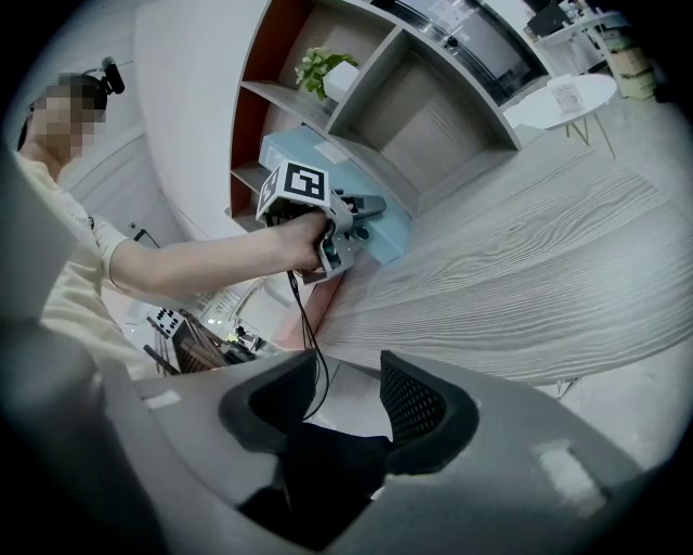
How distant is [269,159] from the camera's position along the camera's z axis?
0.791 ft

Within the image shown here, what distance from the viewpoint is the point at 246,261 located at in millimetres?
180

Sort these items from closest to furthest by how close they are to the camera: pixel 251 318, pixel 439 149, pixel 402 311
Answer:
pixel 402 311 → pixel 439 149 → pixel 251 318

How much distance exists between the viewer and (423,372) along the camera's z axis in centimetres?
7.0

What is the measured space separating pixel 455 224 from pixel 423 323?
157 millimetres

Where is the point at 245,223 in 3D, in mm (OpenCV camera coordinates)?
(-506, -233, 724)

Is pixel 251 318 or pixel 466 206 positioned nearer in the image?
pixel 466 206

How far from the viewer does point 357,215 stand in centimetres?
24.7

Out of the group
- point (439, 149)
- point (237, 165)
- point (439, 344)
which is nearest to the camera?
point (439, 344)

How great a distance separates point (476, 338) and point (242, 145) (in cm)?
72.3

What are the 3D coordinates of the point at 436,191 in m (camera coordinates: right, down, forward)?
(0.214, -0.188, 0.338)

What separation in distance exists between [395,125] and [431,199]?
208 mm

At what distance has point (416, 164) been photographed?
0.37 meters

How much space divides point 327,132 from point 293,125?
238mm

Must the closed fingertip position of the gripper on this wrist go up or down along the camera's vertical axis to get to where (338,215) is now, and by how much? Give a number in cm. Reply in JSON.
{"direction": "up", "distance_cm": 12.5}

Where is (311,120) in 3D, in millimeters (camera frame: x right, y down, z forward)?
(-74, -314, 268)

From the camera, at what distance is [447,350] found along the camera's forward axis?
119 millimetres

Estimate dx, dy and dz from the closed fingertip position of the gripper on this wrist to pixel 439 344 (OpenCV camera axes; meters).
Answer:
(0.091, 0.014, 0.024)

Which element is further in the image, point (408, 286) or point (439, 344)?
point (408, 286)

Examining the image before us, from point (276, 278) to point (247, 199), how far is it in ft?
2.87

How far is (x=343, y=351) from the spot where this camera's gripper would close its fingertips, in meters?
0.16

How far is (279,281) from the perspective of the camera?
147.8cm

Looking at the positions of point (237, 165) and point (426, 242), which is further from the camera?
point (237, 165)

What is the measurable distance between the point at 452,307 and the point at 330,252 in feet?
0.54

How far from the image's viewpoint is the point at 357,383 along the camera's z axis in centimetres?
87.4

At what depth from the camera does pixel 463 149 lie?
28.5cm

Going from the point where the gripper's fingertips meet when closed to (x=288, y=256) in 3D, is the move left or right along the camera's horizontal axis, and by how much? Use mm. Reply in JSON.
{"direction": "left", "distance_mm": 67}
